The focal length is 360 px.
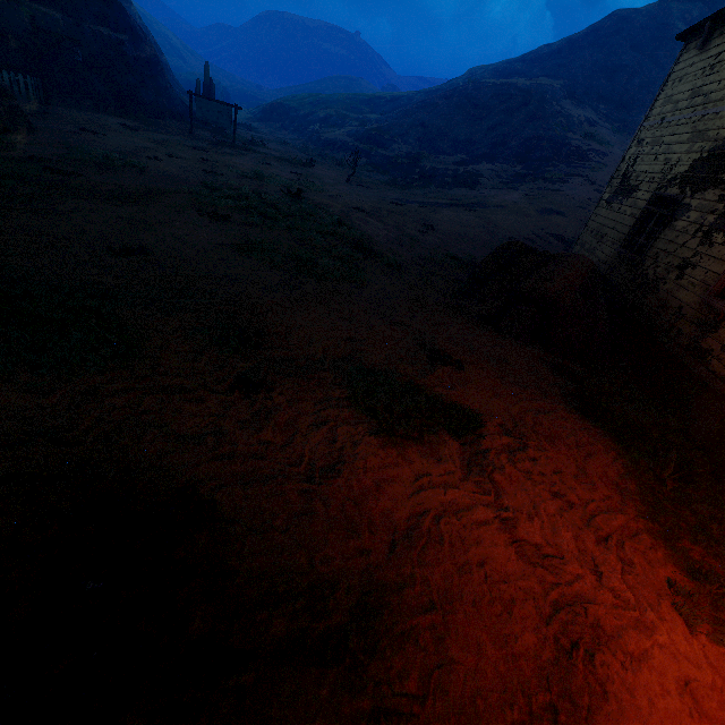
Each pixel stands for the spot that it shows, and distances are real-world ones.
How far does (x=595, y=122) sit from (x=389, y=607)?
42.5 meters

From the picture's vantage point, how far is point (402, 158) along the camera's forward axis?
32438 millimetres

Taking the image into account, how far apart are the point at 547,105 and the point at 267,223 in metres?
35.0

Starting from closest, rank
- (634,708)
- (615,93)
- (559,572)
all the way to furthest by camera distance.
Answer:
(634,708), (559,572), (615,93)

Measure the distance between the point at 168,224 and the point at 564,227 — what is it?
1874 centimetres

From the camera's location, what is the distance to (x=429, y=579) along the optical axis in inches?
113

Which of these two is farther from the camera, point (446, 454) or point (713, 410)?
point (713, 410)

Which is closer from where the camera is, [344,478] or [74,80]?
[344,478]

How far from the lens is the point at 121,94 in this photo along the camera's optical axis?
66.6 feet

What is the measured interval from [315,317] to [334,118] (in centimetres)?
4839

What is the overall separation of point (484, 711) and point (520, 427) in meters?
3.28

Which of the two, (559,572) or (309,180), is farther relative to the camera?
(309,180)

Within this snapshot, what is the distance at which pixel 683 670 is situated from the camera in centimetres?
278

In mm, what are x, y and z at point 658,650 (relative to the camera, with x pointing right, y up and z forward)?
(2319, -2257, 2838)

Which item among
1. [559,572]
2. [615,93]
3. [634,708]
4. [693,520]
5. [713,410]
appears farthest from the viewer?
[615,93]

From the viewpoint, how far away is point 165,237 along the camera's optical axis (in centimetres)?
755

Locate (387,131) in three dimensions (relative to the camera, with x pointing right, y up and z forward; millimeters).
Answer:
(2639, 23868, 37531)

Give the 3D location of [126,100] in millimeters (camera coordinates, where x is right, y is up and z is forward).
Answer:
(-13398, 14876, 20562)

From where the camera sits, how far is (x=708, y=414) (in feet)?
18.5

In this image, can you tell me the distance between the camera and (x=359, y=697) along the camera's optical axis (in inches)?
85.0

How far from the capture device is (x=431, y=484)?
146 inches

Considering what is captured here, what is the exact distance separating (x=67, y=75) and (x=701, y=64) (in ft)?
84.3

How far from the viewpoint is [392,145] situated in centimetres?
3544
